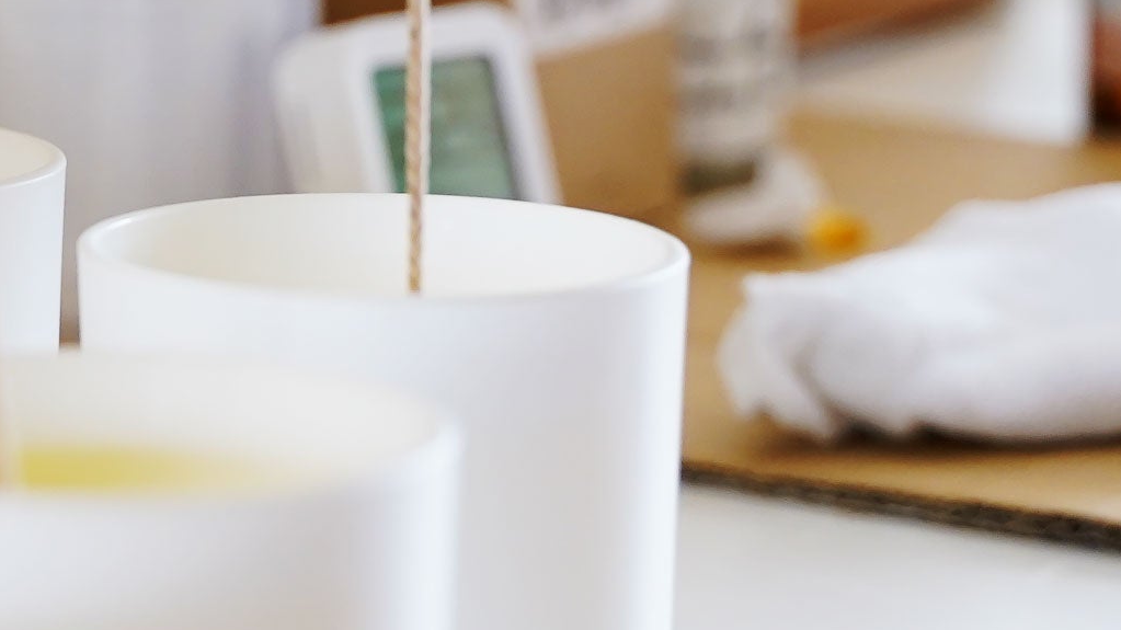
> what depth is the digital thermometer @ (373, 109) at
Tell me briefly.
Maybe 785 mm.
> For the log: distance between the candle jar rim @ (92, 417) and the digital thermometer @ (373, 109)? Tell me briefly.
Approximately 315 mm.
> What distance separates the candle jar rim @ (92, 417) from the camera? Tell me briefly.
Around 475 mm.
